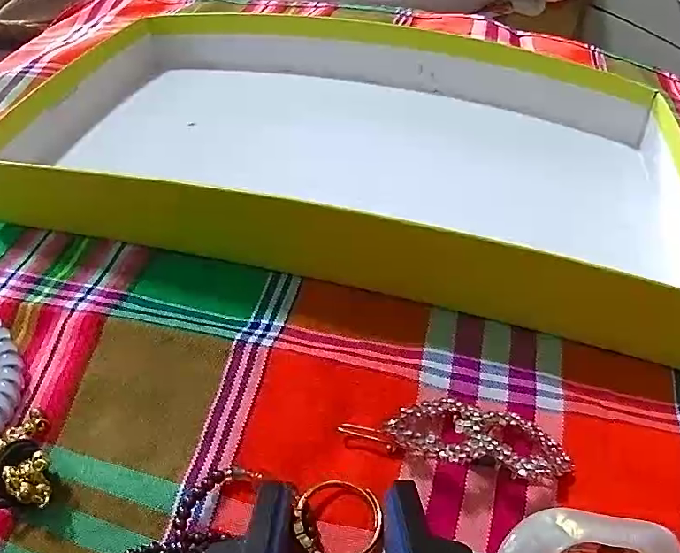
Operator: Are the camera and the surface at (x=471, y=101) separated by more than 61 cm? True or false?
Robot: false
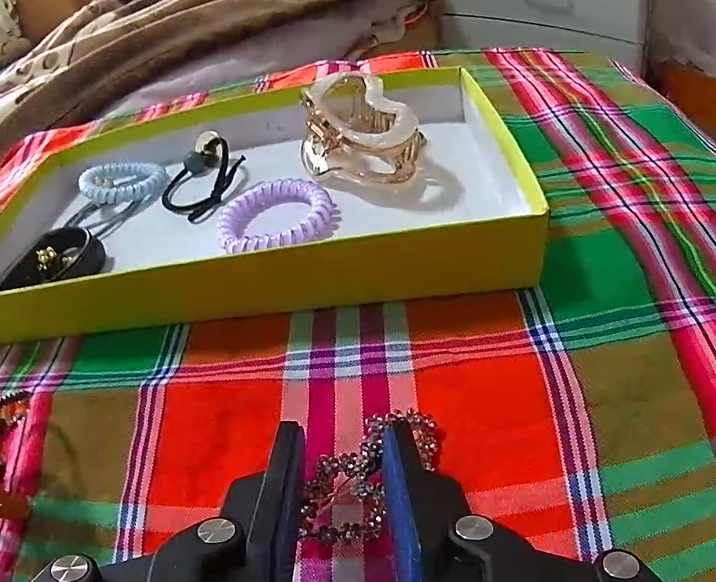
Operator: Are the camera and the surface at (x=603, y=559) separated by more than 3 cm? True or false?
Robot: true
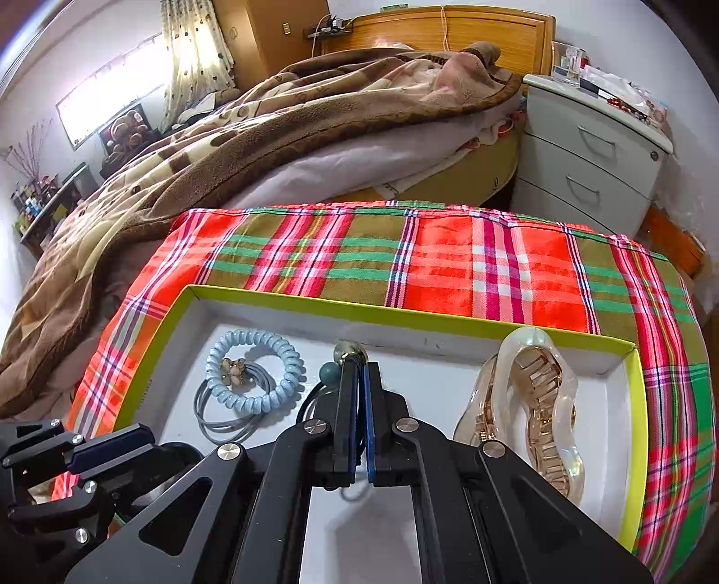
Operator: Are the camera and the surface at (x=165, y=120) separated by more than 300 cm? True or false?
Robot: false
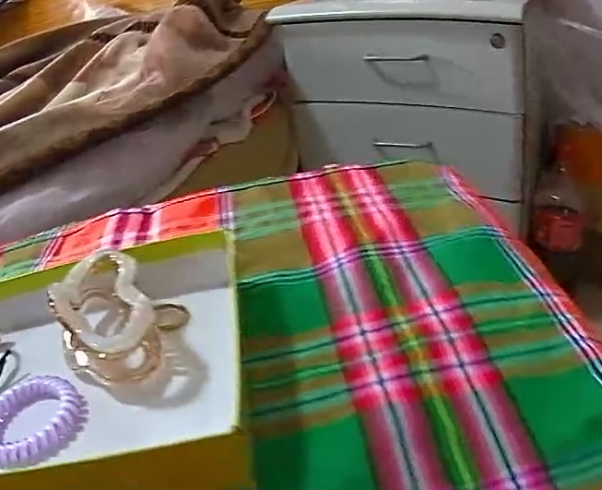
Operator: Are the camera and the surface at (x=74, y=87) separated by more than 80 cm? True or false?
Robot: true
